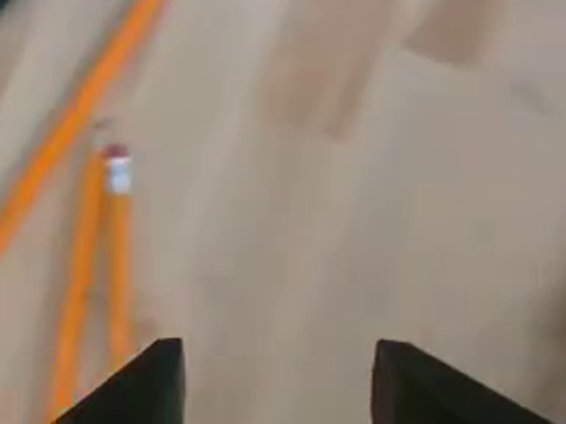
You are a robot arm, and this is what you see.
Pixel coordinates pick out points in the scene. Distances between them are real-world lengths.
- point (100, 69) distance from point (524, 321): 19.1 centimetres
- spatial distance point (366, 35) to point (128, 317): 15.0 centimetres
- point (366, 35) or point (468, 422) farther away: point (366, 35)
- point (112, 274) distance from point (468, 422): 19.4 centimetres
- point (100, 69) z distance from camera: 27.2 centimetres
- point (524, 321) camera range: 27.5 centimetres
